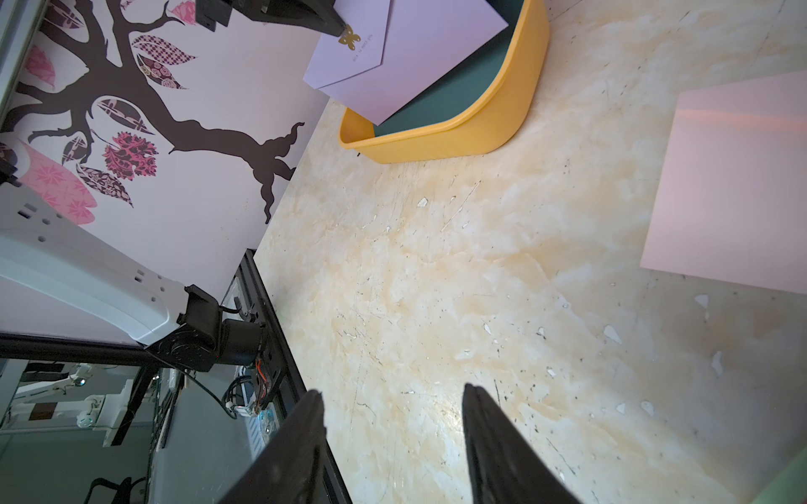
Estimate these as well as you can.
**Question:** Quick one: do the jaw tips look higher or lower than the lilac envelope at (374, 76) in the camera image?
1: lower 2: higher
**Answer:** 1: lower

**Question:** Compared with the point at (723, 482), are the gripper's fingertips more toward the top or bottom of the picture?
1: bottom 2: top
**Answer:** 2: top

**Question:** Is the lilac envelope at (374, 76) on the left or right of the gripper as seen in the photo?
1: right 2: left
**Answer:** 2: left

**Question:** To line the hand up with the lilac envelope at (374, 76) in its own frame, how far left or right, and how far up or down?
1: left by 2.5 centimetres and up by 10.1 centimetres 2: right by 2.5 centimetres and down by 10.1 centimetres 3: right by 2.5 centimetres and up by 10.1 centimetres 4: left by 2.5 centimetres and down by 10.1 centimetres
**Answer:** 1: left by 2.5 centimetres and up by 10.1 centimetres

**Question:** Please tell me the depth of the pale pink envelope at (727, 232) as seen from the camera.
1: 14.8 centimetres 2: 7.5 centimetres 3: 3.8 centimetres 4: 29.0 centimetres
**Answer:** 1: 14.8 centimetres

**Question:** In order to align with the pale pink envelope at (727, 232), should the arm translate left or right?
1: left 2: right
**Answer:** 2: right

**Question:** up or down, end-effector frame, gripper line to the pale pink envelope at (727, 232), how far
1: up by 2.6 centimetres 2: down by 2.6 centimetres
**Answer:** 1: up by 2.6 centimetres

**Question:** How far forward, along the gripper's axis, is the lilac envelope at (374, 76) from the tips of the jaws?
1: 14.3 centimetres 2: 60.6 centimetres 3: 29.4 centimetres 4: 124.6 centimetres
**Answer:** 3: 29.4 centimetres

